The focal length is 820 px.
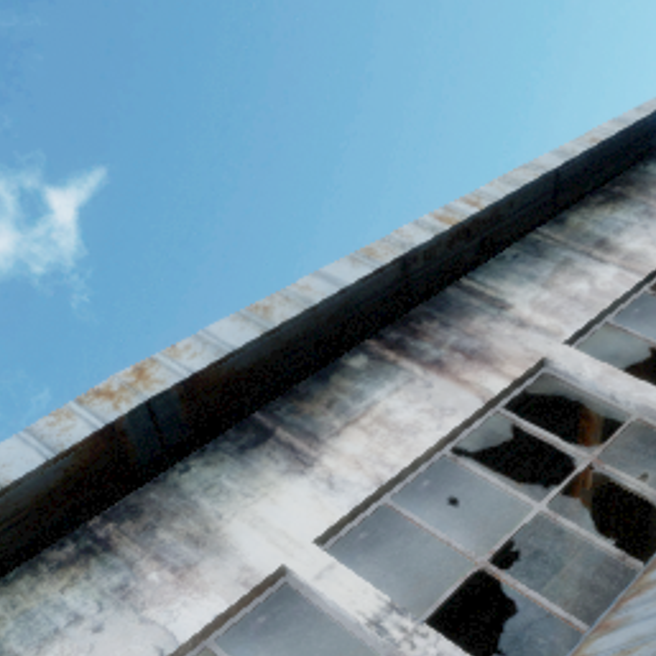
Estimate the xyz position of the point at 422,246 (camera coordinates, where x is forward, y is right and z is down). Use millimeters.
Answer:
(10553, 1233, -965)

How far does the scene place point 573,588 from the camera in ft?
48.3

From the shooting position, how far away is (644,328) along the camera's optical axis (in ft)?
47.9

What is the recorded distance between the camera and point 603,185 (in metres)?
13.0

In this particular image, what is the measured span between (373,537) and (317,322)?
4.15m

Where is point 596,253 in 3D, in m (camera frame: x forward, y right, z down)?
(11.31, 3.74, -1.01)

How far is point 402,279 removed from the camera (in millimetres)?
10517

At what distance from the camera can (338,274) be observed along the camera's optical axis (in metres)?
10.1

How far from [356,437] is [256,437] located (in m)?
1.07

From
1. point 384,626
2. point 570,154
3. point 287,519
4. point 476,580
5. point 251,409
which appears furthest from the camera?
point 476,580

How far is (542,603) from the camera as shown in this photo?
6.89 m

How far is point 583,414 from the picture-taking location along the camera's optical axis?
12.5 meters

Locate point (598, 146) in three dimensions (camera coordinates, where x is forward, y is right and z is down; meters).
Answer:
(12.43, 4.06, -2.64)

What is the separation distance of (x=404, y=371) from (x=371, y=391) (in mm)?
516

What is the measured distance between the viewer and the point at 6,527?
791 centimetres

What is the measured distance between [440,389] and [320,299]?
5.58ft

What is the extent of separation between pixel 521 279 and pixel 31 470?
21.0ft

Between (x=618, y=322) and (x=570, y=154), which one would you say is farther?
(x=570, y=154)

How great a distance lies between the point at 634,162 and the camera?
1331 centimetres

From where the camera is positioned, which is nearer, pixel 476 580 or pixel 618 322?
pixel 618 322

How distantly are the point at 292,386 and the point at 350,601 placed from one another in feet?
11.1

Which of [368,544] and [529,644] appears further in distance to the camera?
[529,644]

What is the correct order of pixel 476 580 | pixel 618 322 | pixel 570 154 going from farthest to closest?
pixel 476 580
pixel 570 154
pixel 618 322
